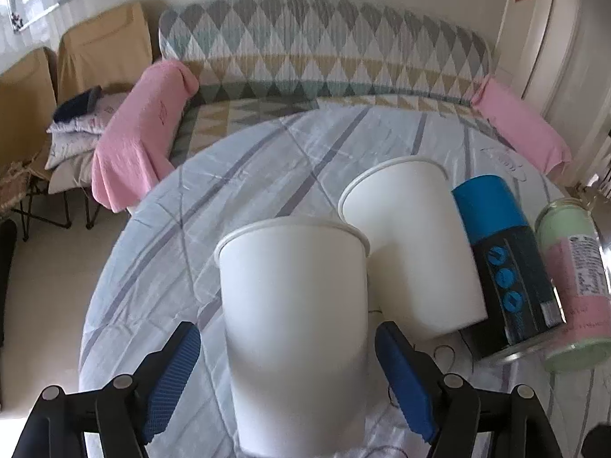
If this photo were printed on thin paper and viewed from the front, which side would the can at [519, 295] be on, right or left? right
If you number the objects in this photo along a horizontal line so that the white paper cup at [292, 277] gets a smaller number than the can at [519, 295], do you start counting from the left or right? left
